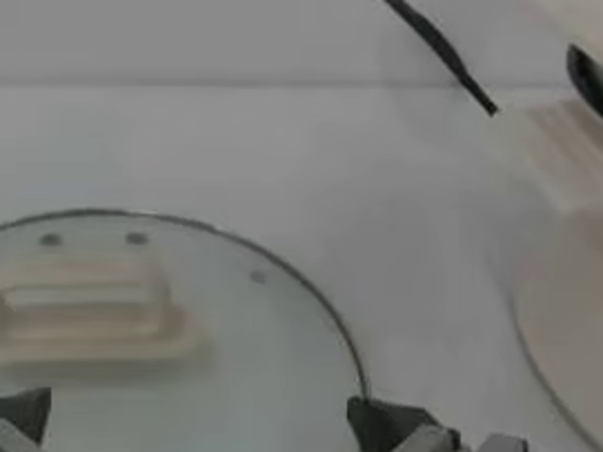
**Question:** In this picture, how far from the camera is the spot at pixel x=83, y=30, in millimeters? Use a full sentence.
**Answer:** The z-distance from the camera to the spot at pixel x=83, y=30 is 606 millimeters.

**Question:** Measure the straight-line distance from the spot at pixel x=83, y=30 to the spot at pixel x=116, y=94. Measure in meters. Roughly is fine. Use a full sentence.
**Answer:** The distance of the spot at pixel x=83, y=30 from the spot at pixel x=116, y=94 is about 0.06 meters.

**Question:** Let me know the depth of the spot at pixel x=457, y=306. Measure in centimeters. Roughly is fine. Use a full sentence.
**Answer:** Looking through the camera, the spot at pixel x=457, y=306 is about 45 centimeters away.

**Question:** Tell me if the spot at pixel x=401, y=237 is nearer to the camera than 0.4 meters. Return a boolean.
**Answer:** False

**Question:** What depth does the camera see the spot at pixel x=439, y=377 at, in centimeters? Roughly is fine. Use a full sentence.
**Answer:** Relative to the camera, the spot at pixel x=439, y=377 sits at a depth of 40 centimeters.

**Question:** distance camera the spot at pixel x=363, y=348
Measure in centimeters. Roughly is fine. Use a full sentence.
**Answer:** The depth of the spot at pixel x=363, y=348 is 41 centimeters.

